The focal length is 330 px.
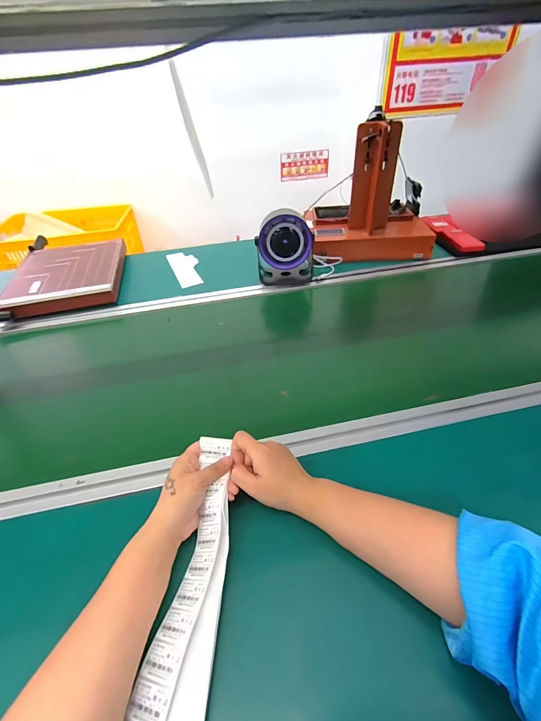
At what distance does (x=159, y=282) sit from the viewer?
85.3cm

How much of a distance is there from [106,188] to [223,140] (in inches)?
26.23

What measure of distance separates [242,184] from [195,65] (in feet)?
1.797

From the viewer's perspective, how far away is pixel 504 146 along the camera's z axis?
4.347ft

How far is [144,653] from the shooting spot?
29.7 cm

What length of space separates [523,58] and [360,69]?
2.157 feet

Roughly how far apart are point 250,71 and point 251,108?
0.145 m

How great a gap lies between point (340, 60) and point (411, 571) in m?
1.966

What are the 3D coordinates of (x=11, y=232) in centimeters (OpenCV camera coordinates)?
(-124.2, -61.5, 160.6)

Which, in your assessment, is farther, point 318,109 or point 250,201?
point 250,201

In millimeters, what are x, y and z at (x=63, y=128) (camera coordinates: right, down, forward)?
(-955, -1070, 1544)

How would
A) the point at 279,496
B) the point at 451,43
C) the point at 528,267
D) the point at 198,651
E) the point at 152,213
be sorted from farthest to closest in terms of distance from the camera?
the point at 152,213 → the point at 451,43 → the point at 528,267 → the point at 279,496 → the point at 198,651

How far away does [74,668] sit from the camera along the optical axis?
0.252 m

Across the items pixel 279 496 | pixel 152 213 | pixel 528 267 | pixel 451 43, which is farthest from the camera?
pixel 152 213

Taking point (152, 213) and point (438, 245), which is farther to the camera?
point (152, 213)

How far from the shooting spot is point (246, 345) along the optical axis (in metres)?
1.124

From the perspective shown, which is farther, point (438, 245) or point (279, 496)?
point (438, 245)

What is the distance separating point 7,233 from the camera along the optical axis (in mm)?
1597

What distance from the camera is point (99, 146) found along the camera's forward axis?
1626mm

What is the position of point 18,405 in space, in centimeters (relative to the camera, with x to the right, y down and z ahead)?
(-61.9, 11.2, 82.3)

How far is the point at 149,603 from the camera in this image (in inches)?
12.35

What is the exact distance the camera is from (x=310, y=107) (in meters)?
1.680

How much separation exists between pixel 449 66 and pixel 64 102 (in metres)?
1.687
